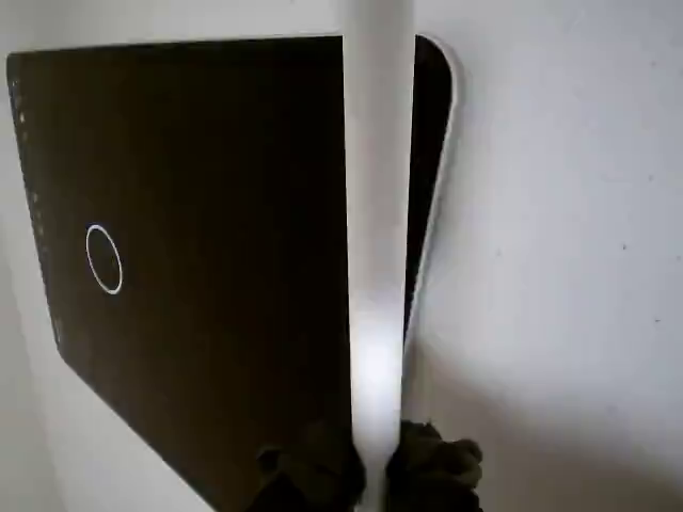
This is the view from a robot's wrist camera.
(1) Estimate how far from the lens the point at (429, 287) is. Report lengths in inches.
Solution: Estimated at 4 inches.
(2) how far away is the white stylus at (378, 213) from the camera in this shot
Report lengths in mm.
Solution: That's 66 millimeters.
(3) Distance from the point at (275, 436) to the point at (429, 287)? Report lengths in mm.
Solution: Looks like 86 millimeters.
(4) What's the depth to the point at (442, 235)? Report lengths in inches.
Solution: Roughly 3 inches from the viewpoint.
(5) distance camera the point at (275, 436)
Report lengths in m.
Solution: It's 0.14 meters away.
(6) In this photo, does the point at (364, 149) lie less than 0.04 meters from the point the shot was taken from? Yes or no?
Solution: no
